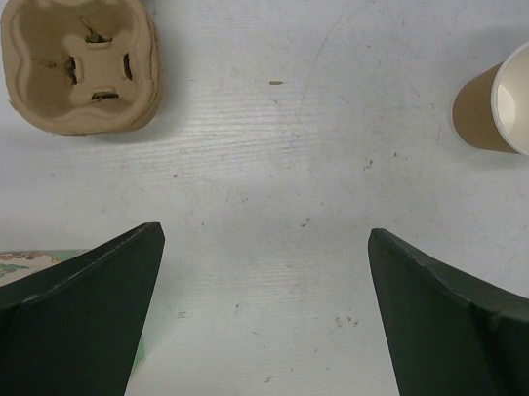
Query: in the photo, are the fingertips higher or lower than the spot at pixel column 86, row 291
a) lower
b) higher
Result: b) higher
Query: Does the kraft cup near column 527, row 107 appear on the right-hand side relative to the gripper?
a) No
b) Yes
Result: b) Yes
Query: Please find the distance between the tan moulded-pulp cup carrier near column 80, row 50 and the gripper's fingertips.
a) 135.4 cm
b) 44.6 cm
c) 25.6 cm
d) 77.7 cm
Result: c) 25.6 cm
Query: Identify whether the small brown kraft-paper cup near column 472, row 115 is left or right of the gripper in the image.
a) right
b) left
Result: a) right
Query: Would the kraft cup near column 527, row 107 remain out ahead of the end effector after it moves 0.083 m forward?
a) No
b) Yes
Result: b) Yes
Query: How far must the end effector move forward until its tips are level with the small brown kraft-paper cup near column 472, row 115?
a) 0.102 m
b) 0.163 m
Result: b) 0.163 m
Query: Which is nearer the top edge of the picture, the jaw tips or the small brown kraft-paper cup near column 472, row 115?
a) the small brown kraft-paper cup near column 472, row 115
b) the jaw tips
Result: a) the small brown kraft-paper cup near column 472, row 115
